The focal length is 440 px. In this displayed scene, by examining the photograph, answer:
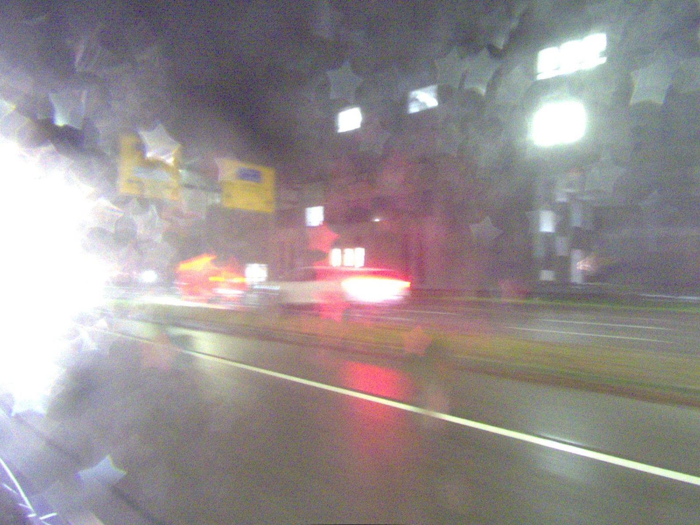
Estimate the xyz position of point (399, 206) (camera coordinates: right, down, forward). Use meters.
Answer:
(3.87, -4.21, 33.73)

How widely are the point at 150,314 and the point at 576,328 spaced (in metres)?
11.5

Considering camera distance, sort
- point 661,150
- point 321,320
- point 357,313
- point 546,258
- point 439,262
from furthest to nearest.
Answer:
point 439,262
point 546,258
point 661,150
point 357,313
point 321,320

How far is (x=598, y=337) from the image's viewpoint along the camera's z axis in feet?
28.5

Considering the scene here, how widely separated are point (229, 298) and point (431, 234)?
16291 mm

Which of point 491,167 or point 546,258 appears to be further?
point 546,258

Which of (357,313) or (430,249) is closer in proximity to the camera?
(357,313)

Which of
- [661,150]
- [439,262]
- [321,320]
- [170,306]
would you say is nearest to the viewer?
[321,320]

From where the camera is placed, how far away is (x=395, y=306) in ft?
35.5

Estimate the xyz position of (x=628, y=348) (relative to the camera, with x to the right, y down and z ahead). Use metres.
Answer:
(4.97, 1.48, 7.68)

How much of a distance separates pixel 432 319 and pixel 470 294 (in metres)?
14.0

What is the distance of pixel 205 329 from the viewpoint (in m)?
10.4

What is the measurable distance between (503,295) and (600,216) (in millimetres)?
22565

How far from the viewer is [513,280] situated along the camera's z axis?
2790cm

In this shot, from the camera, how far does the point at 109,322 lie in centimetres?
1264

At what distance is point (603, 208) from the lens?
40536 millimetres

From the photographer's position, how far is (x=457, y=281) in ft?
99.9

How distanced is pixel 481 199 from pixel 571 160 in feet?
19.4

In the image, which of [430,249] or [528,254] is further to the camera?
[430,249]

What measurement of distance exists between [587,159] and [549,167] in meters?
2.15

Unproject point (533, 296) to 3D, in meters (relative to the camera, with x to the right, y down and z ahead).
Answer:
(10.02, 1.79, 23.67)

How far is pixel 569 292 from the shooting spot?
2578 cm

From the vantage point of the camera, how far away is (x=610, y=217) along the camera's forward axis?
40092 mm
